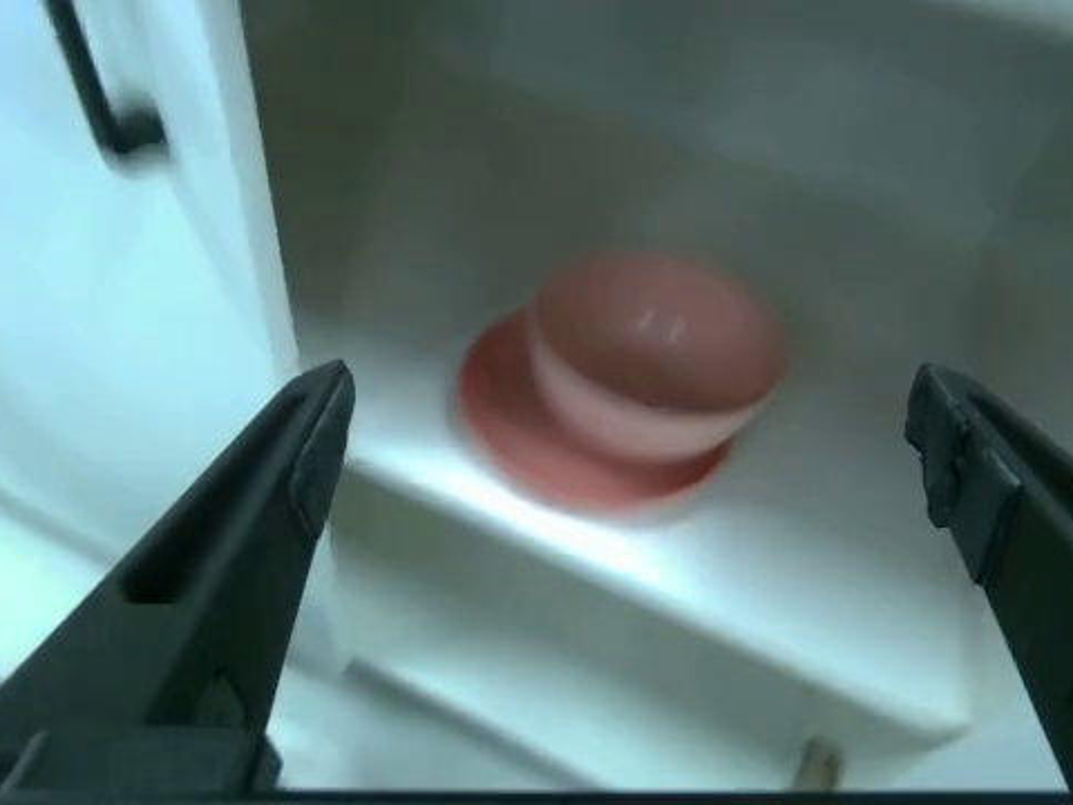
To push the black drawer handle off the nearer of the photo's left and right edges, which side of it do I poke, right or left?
right
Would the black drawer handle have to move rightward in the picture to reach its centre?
yes
